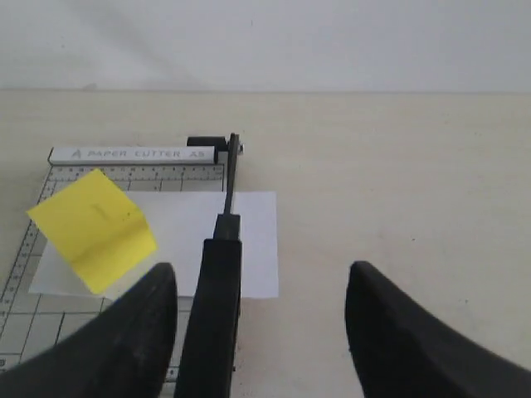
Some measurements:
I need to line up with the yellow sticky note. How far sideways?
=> 4.8 inches left
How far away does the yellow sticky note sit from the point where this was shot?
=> 11.9 inches
